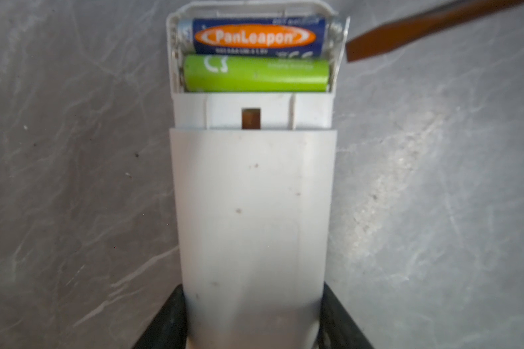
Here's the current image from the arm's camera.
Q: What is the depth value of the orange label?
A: 7 cm.
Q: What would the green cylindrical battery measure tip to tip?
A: 4 cm.
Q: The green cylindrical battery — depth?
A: 7 cm.
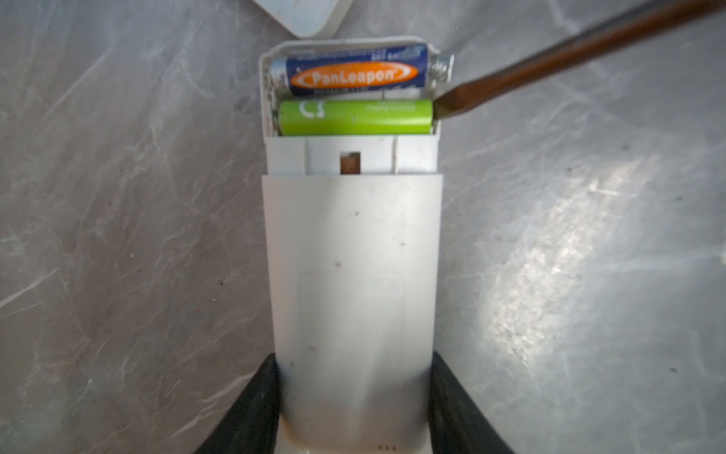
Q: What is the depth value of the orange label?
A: 7 cm.
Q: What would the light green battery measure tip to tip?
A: 4 cm.
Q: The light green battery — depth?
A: 7 cm.
